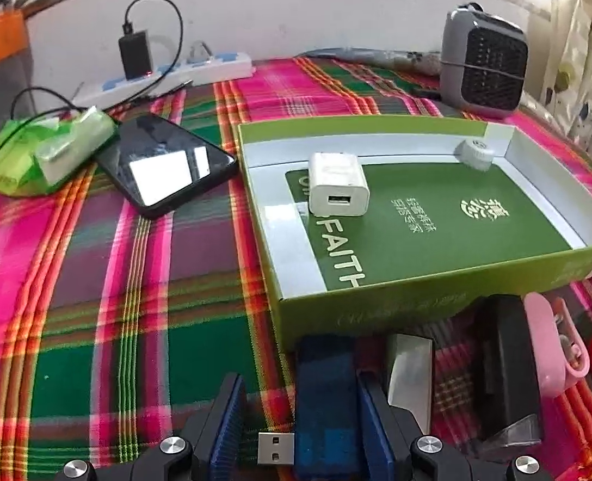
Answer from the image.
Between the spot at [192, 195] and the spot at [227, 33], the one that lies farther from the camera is the spot at [227, 33].
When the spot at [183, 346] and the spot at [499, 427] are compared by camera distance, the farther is the spot at [183, 346].
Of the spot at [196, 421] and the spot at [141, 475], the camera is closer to the spot at [141, 475].
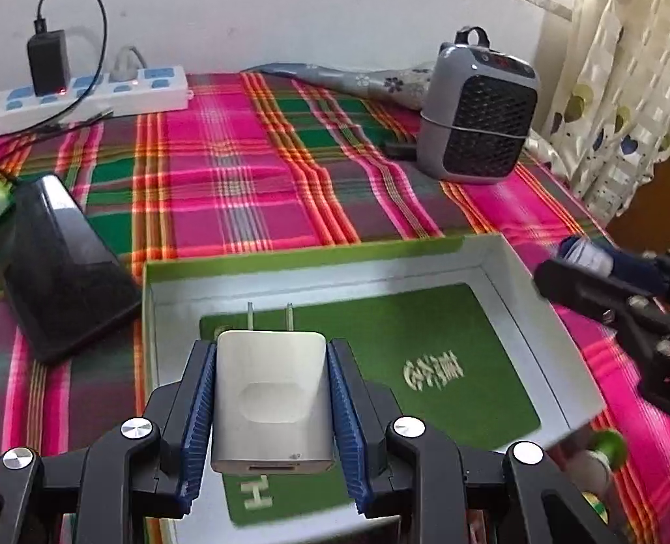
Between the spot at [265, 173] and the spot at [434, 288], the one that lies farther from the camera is the spot at [265, 173].
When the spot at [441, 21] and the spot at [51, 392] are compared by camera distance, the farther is the spot at [441, 21].
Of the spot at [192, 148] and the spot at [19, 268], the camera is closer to the spot at [19, 268].
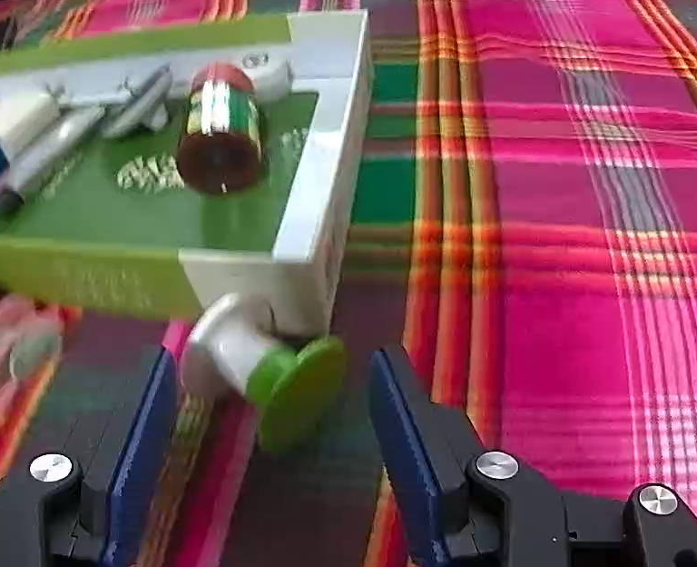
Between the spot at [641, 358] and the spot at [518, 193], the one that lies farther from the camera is the spot at [518, 193].
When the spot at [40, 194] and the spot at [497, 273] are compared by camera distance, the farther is the spot at [40, 194].
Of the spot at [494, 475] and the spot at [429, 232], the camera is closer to the spot at [494, 475].
